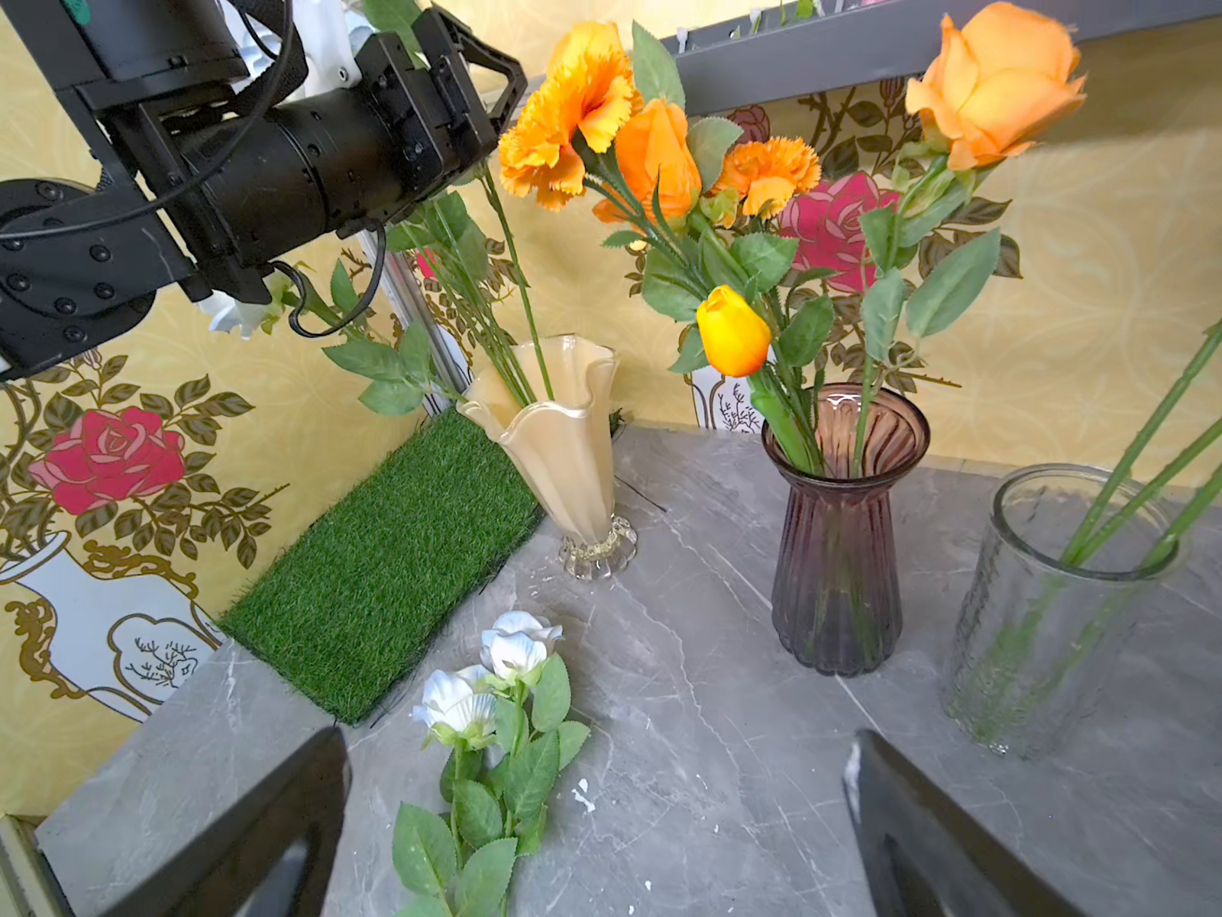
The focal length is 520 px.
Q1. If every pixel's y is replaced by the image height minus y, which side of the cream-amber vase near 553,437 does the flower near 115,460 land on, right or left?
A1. Left

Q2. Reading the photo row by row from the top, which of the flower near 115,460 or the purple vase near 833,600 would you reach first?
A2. The flower

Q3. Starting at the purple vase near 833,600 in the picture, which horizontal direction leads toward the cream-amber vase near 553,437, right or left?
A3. Left

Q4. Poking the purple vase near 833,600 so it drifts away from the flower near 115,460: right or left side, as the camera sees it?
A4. Left

